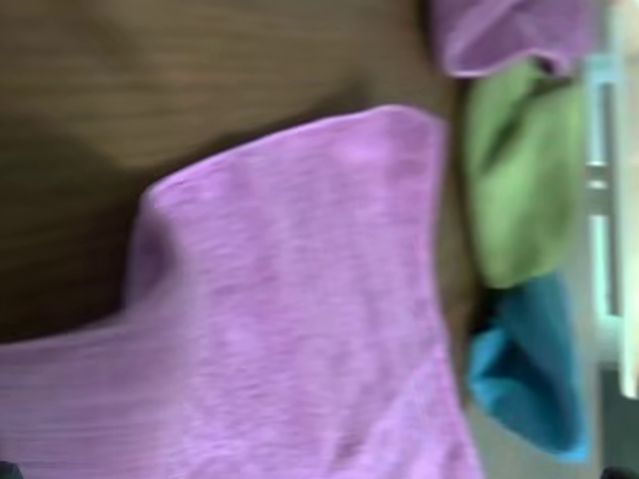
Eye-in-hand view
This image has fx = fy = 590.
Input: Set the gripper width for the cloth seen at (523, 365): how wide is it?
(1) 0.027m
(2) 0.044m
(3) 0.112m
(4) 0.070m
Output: 4
